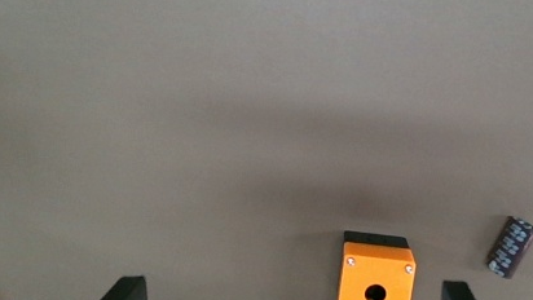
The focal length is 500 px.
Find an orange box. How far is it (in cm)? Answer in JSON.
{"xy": [378, 269], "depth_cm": 50.5}
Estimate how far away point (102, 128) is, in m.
0.54
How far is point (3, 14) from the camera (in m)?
0.52
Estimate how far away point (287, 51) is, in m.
0.53
